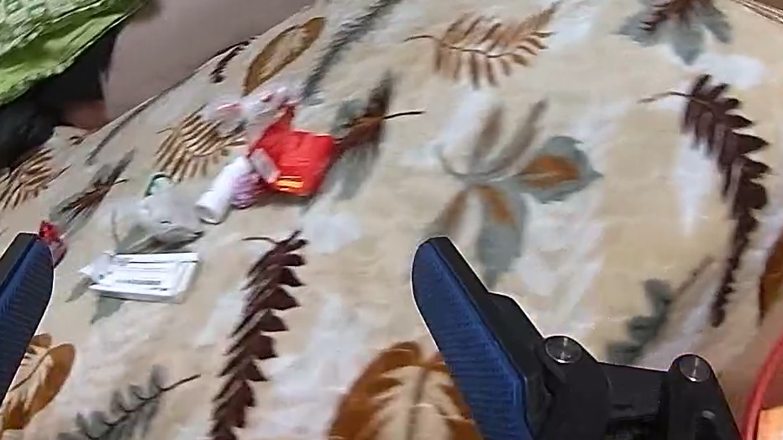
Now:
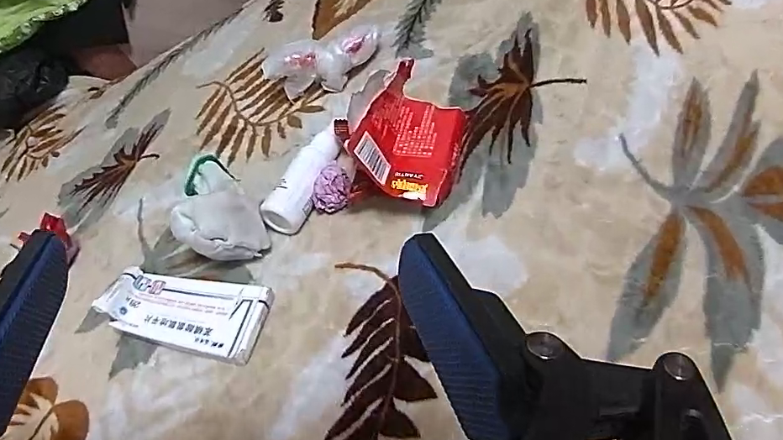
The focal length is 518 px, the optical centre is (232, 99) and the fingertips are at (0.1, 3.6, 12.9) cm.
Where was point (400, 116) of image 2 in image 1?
[289, 141]
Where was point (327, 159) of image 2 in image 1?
[241, 171]
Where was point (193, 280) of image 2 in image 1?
[150, 255]
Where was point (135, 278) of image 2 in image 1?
[110, 257]
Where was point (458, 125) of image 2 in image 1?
[328, 145]
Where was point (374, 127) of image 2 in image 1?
[266, 146]
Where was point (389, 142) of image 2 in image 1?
[279, 156]
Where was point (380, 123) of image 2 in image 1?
[272, 144]
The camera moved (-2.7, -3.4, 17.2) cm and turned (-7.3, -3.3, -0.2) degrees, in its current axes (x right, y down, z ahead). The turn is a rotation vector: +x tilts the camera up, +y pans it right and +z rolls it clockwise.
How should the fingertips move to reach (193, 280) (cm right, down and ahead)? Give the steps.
Match in image 1: (150, 255)
Lens distortion: small
Corrected for the turn = (150, 255) rotated by (7.3, 3.3, 0.2) degrees = (182, 184)
Disparity in y = 184 − 280 = -96 px
Pixels from centre = 184 − 99 = 85 px
Depth = (focal length × move down − pixels from centre × move ahead) / disparity = (518 × (-3.4) − 85 × 17.2) / (-96) = (-1761.2 − 1462) / (-96) = -3223.2 / (-96) = 33.6 cm
Right of the camera ≈ -2.6 cm
Down from the camera ≈ 12.3 cm
From the fingertips = (right, down, depth) − fingertips = (-2.6, 12.3, 33.6) − (0.1, 3.6, 12.9) = (-2.7, 8.7, 20.7) cm
Between the fingers? no
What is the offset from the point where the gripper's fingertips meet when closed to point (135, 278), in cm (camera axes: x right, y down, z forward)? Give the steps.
Match in image 1: (110, 257)
Lens distortion: small
Corrected for the turn = (110, 257) rotated by (7.3, 3.3, 0.2) degrees = (144, 185)
Disparity in y = 185 − 278 = -93 px
Pixels from centre = 185 − 99 = 86 px
Depth = (focal length × move down − pixels from centre × move ahead) / disparity = (518 × (-3.4) − 86 × 17.2) / (-93) = (-1761.2 − 1479.2) / (-93) = -3240.4 / (-93) = 34.8 cm
Right of the camera ≈ -6.9 cm
Down from the camera ≈ 12.7 cm
From the fingertips = (right, down, depth) − fingertips = (-6.9, 12.7, 34.8) − (0.1, 3.6, 12.9) = (-7.0, 9.1, 21.9) cm
Between the fingers? no
